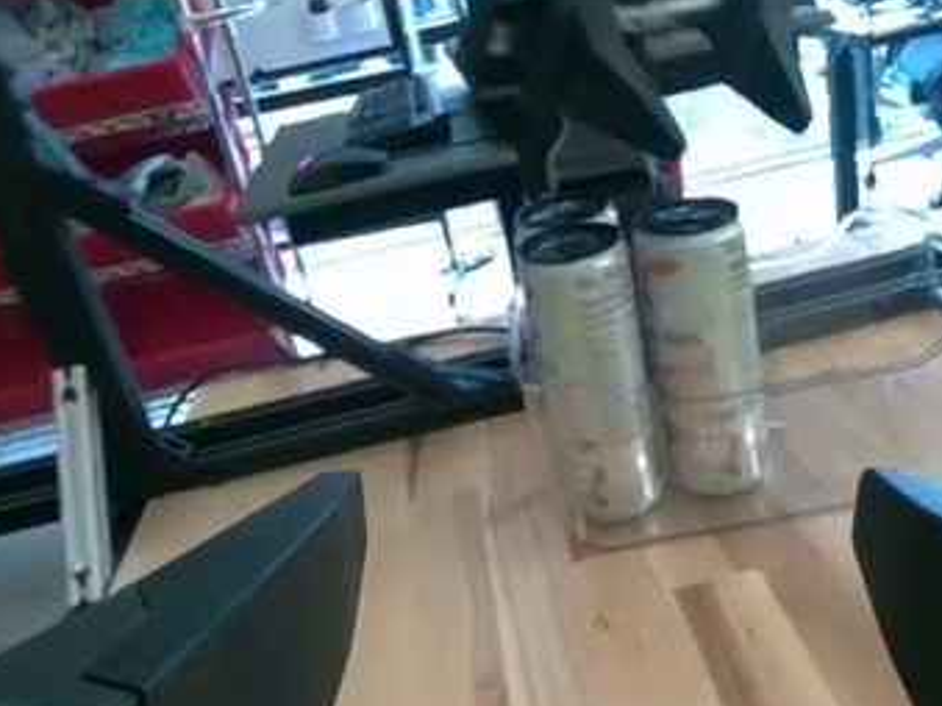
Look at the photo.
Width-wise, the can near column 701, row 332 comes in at 5.4 cm.
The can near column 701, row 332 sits 44.3 cm from the camera.
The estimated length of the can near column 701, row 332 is 15.3 cm.
